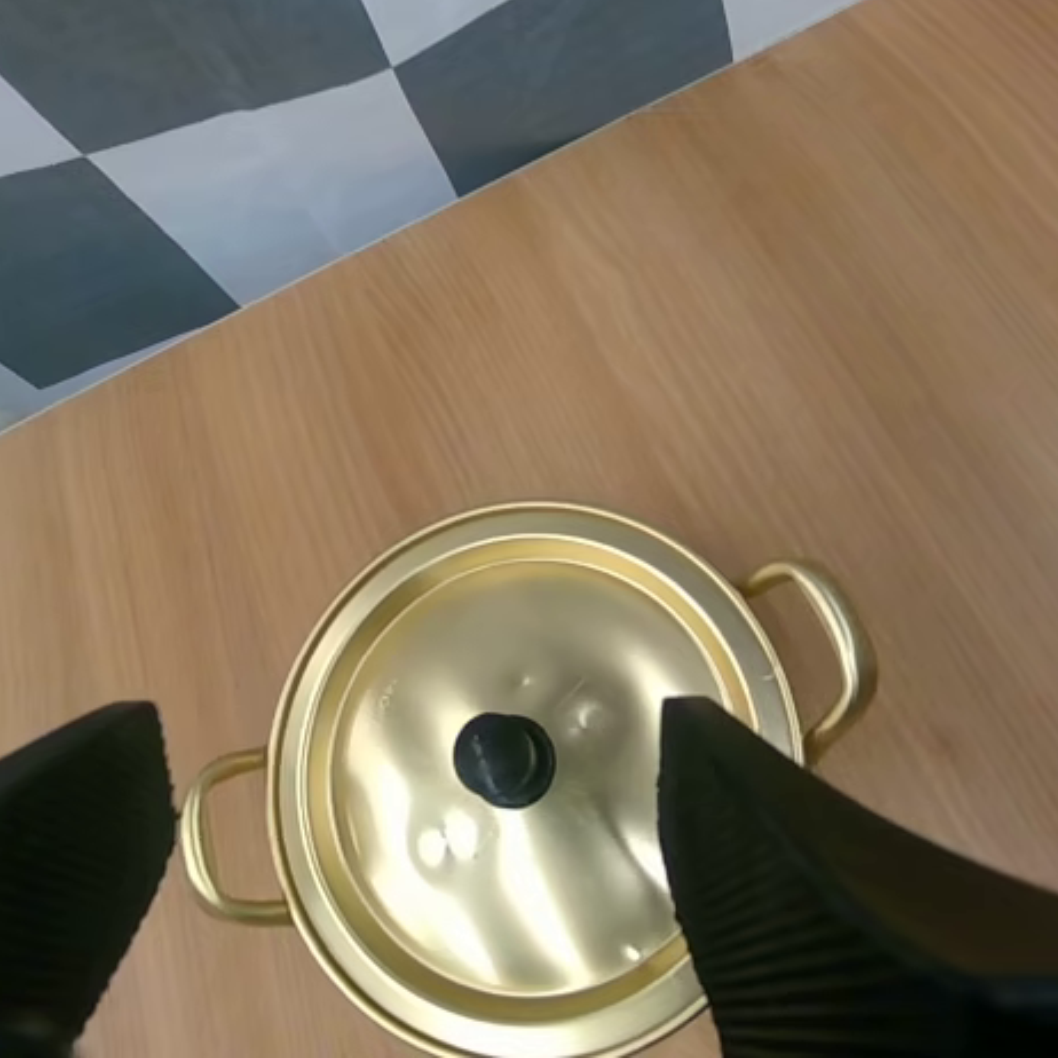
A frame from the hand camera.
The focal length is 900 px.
The breadth of the black round knob seen at [504, 749] is about 3.1 centimeters.
The range from the camera to the black round knob seen at [504, 749] is 25.8 centimeters.
